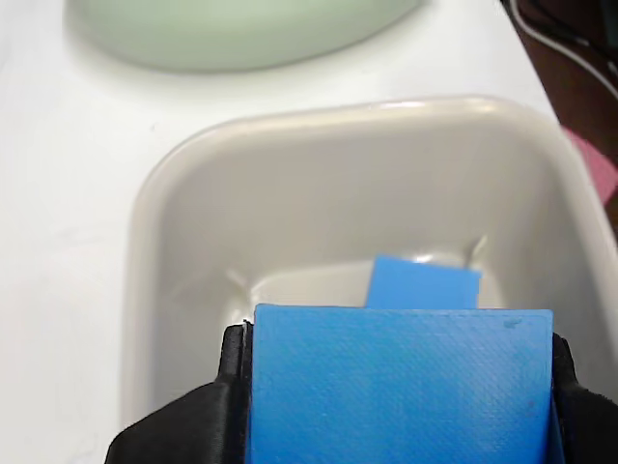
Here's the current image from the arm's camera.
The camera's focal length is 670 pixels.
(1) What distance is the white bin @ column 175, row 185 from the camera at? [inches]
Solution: 10.3 inches
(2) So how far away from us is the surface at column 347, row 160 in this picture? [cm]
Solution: 27.8 centimeters
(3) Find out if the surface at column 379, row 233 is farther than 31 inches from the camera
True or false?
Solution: false
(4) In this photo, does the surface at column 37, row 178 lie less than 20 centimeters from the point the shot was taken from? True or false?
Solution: false
